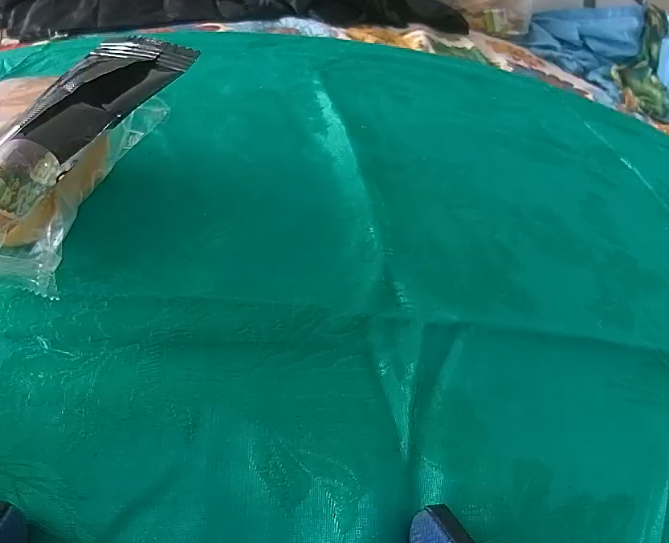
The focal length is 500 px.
Which lies at a shorter distance from the camera: the surface at (395, 325) or the surface at (54, 33)?
=> the surface at (395, 325)
Which lies at a shorter distance from the camera: the surface at (527, 163) or the surface at (140, 474)?
=> the surface at (140, 474)
Which lies at a shorter distance from the camera: the surface at (185, 248) or the surface at (83, 393)?
=> the surface at (83, 393)
Calculate the distance from the surface at (54, 33) to the surface at (140, 474). [cm]
=> 76.7 cm
What's the depth to the surface at (161, 325), in cm?
=> 14.2 cm
If I drew a straight line from the surface at (161, 325) to the surface at (527, 163), how long would it be, in cm?
=> 23.5 cm
